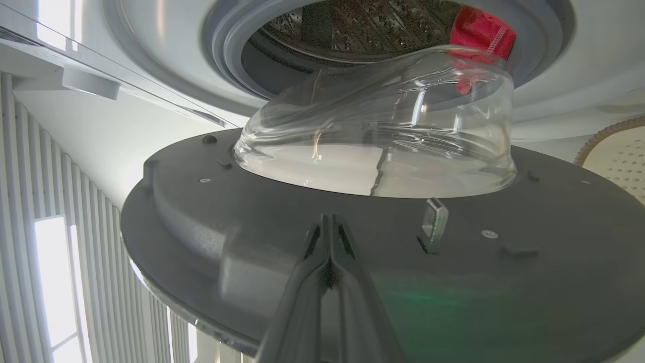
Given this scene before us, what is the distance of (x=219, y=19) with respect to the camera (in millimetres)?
136

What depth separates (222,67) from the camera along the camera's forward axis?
19.6 centimetres

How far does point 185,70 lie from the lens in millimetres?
204
